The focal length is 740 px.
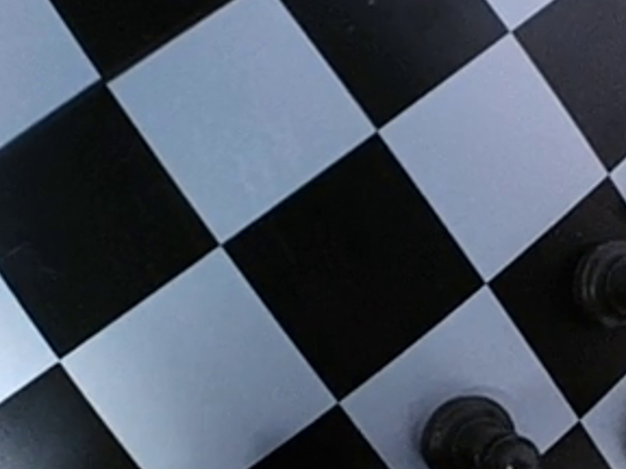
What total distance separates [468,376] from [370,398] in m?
0.017

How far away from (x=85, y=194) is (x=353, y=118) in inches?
1.76

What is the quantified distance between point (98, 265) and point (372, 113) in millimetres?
50

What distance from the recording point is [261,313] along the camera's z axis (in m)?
0.116

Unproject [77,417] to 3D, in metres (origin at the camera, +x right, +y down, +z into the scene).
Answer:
(-0.037, 0.029, 0.110)

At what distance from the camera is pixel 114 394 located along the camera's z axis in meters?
0.111

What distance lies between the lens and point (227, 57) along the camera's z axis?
0.381 ft

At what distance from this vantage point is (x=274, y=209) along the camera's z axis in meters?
0.116

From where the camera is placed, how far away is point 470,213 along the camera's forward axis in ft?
0.401

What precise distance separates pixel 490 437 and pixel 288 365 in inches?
1.33

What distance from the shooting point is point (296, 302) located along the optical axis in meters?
0.116

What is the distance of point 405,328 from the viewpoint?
0.119 m

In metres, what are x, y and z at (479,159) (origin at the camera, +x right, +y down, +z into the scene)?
(0.028, -0.012, 0.123)

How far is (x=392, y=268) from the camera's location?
0.119 metres

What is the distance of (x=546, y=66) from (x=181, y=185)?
68 millimetres

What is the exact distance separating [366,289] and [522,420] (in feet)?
0.120

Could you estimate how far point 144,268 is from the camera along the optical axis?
11.3 cm

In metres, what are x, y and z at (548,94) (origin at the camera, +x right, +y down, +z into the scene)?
(0.042, -0.024, 0.126)
